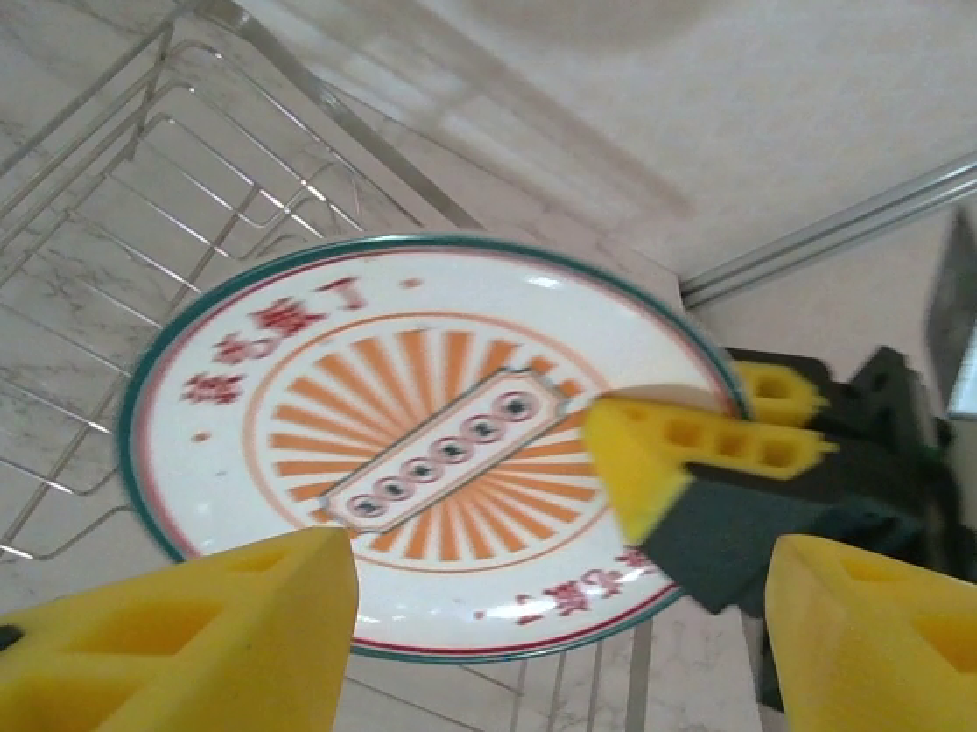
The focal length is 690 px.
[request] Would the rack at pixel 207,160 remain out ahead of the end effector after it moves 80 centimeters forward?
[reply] no
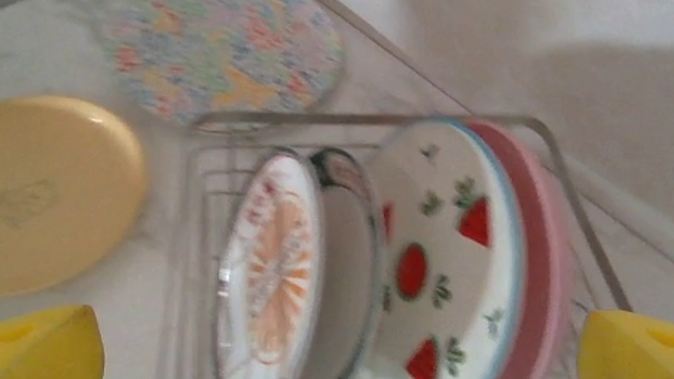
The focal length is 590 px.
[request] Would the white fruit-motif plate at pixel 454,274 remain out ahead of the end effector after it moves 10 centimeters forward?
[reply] yes
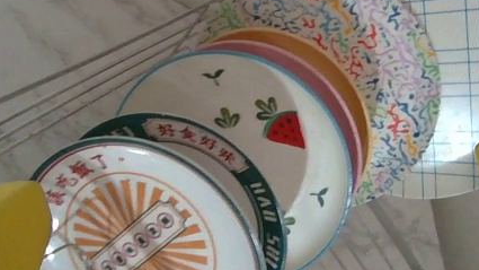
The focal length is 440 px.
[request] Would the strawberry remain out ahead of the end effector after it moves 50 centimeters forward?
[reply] no
